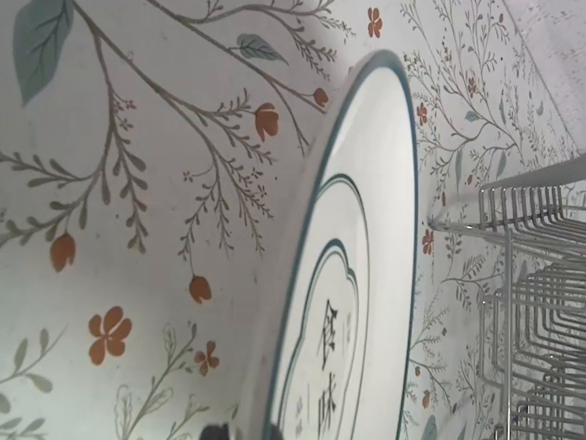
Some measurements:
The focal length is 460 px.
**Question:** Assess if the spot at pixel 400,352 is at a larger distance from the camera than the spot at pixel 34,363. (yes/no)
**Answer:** Yes.

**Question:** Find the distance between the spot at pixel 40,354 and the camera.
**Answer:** 13.2 cm.

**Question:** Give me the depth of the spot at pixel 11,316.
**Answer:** 12.5 cm.

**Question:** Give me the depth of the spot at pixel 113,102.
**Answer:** 14.4 cm.

